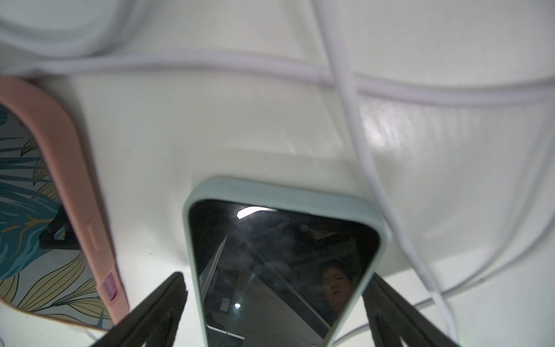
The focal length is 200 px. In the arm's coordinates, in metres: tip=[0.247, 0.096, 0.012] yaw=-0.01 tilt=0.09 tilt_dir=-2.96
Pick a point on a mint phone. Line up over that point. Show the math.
Mint phone: pixel (279, 255)
Spot straight below the gripper: (275, 282)
Offset right in the picture ~ 0.003 m
Offset up in the picture ~ 0.026 m
Picture right, in the arm's axes = (cos(yaw), sin(yaw)) = (cos(-0.01), sin(-0.01)) = (1.000, -0.010)
Picture up, in the arm's axes = (-sin(yaw), cos(yaw)) = (0.010, 1.000)
Move = offset right * picture right + offset up * picture up = 0.003 * (1.000, -0.010) + 0.026 * (0.010, 1.000) = (0.003, 0.026) m
New position = tip + move = (0.247, 0.096) + (0.003, 0.026) = (0.250, 0.122) m
Distance to move = sqrt(0.003**2 + 0.026**2) = 0.026 m
Already lined up (within 0.02 m)? 0.026 >= 0.02, so no
